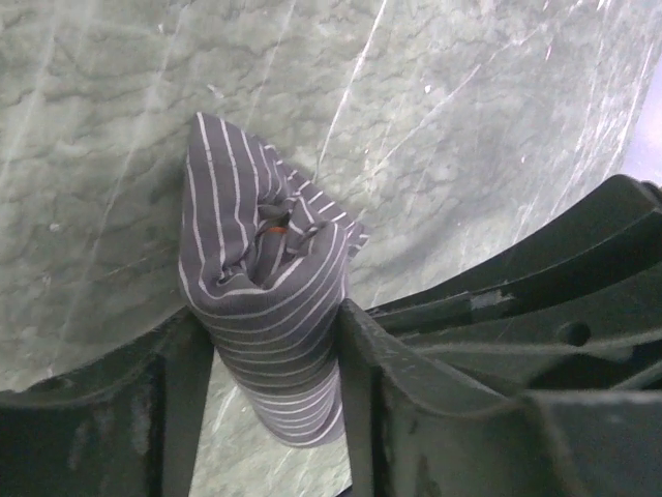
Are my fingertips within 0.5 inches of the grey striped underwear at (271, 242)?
no

